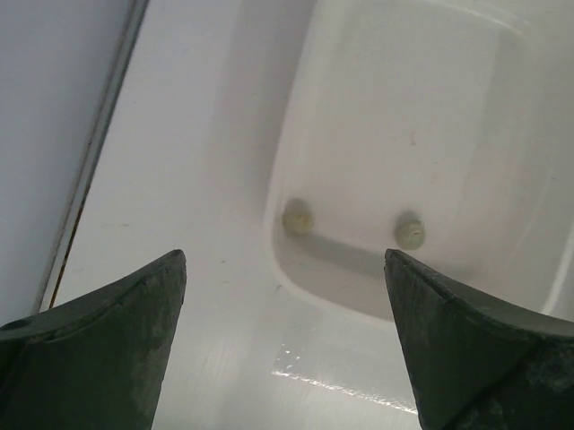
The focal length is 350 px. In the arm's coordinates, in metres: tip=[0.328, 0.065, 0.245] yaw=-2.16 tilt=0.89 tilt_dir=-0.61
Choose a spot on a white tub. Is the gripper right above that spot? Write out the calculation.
White tub: at (431, 109)
Where the gripper would land: (282, 236)
Offset right in the image ~ 0.164 m
Offset up in the image ~ 0.136 m
Image right, in the arm's axes = (cos(yaw), sin(yaw)) = (cos(-2.16), sin(-2.16)) = (-0.556, -0.831)
Image up, in the arm's axes = (-sin(yaw), cos(yaw)) = (0.831, -0.556)
Move = offset right * image right + offset up * image up = 0.164 * (-0.556, -0.831) + 0.136 * (0.831, -0.556) = (0.022, -0.212) m
New position = tip + move = (0.328, 0.065) + (0.022, -0.212) = (0.350, -0.147) m
Distance to move = sqrt(0.022**2 + (-0.212)**2) = 0.213 m
Lined up (within 0.02 m)? 0.213 >= 0.02, so no
